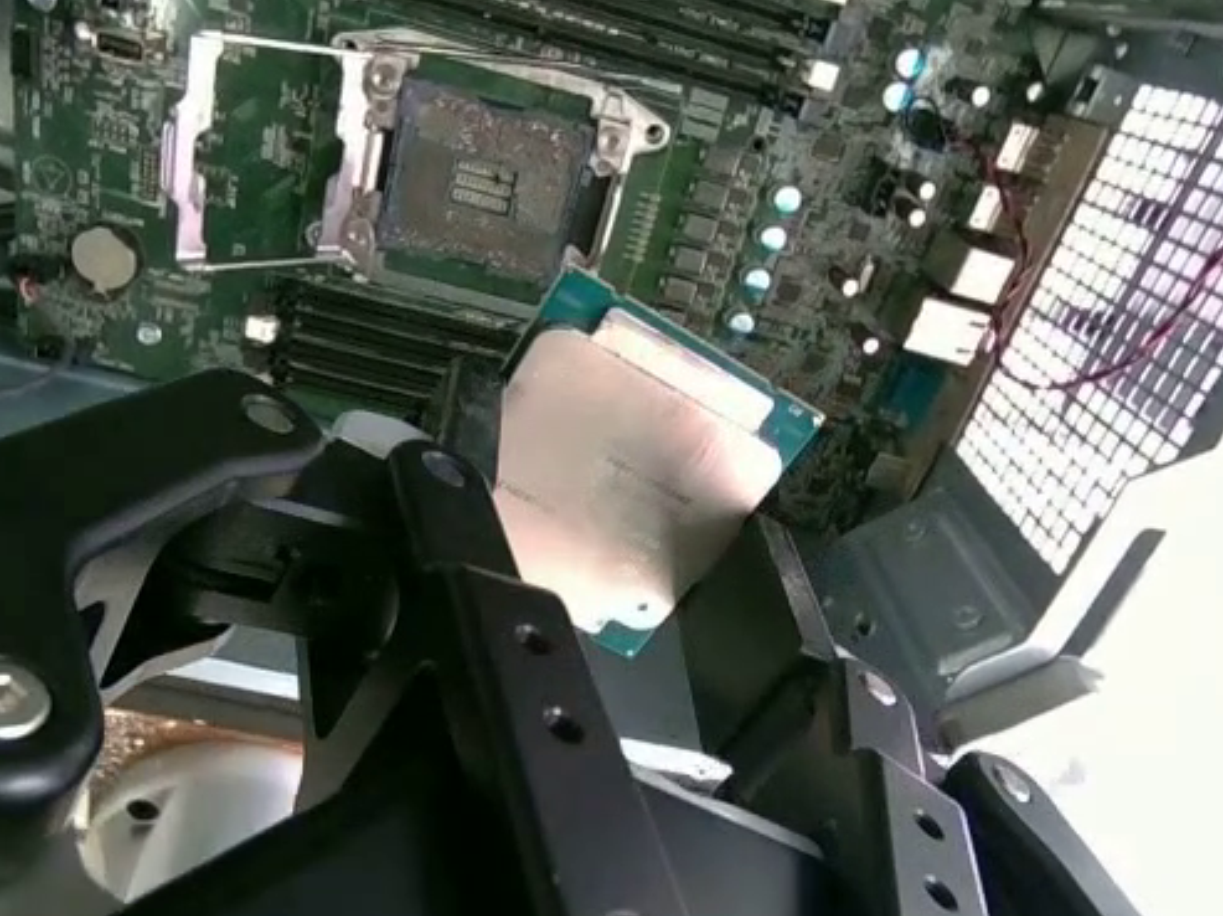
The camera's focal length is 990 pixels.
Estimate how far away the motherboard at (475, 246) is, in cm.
32.0
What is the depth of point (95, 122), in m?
0.298
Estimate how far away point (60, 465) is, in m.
0.084
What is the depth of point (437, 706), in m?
0.086
